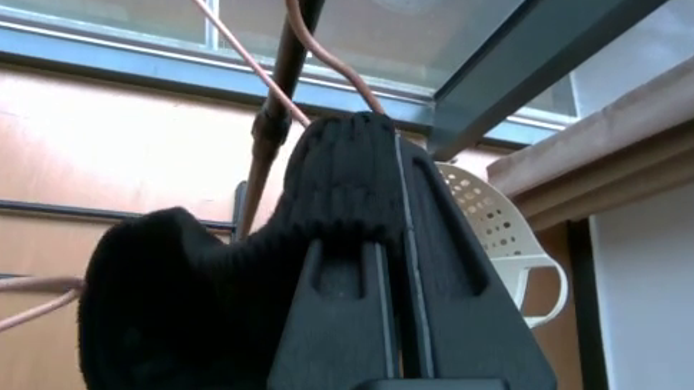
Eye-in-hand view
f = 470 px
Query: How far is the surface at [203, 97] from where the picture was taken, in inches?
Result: 48 inches.
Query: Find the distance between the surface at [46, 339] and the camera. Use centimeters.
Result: 99 centimeters.
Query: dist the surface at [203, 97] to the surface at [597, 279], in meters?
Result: 1.21 meters.
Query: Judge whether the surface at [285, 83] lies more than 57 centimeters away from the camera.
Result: No.
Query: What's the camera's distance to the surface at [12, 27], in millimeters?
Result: 1094 millimeters.
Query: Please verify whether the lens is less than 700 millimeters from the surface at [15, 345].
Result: No.
